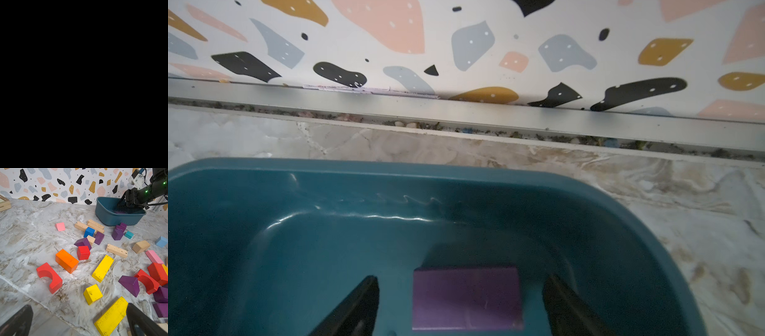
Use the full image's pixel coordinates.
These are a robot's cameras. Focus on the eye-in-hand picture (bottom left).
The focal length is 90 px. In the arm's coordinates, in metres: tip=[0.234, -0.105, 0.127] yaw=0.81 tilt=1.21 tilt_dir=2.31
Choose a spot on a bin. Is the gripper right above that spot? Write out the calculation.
Bin: pixel (117, 216)
Going straight down, the gripper lands at: (67, 325)
Gap right in the picture ≈ 0.179 m
Gap up in the picture ≈ 0.360 m
Picture right, in the arm's axes = (cos(yaw), sin(yaw)) = (cos(0.81), sin(0.81)) = (0.689, 0.724)
Picture up, in the arm's axes = (-sin(yaw), cos(yaw)) = (-0.724, 0.689)
Move = gap right · picture right + gap up · picture up = 0.179 · (0.689, 0.724) + 0.360 · (-0.724, 0.689) = (-0.137, 0.378) m
New position = tip + move = (0.234, -0.105) + (-0.137, 0.378) = (0.097, 0.273) m
Length of the move = √((-0.137)² + 0.378²) = 0.402 m
Lined up (within 0.02 m)? 0.402 ≥ 0.02, so no
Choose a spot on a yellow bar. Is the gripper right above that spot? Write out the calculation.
Yellow bar: pixel (110, 316)
Going straight down, the gripper lands at: (67, 325)
Gap right in the picture ≈ 0.085 m
Gap up in the picture ≈ 0.014 m
Picture right, in the arm's axes = (cos(yaw), sin(yaw)) = (cos(0.81), sin(0.81)) = (0.689, 0.724)
Picture up, in the arm's axes = (-sin(yaw), cos(yaw)) = (-0.724, 0.689)
Move = gap right · picture right + gap up · picture up = 0.085 · (0.689, 0.724) + 0.014 · (-0.724, 0.689) = (0.048, 0.071) m
New position = tip + move = (0.234, -0.105) + (0.048, 0.071) = (0.282, -0.034) m
Length of the move = √(0.048² + 0.071²) = 0.086 m
Lined up (within 0.02 m)? 0.086 ≥ 0.02, so no
